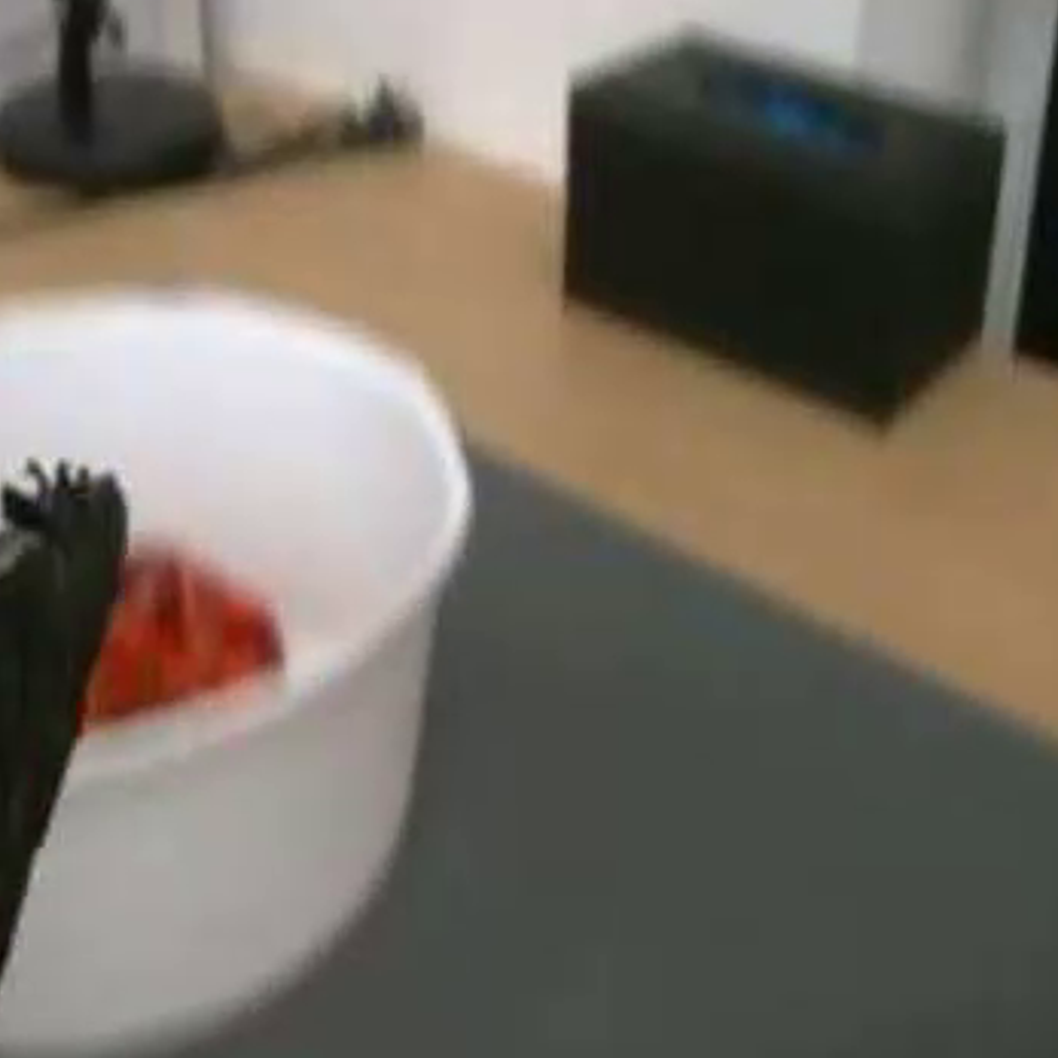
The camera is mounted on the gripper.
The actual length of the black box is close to 8.8 inches.
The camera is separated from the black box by 28.8 inches.
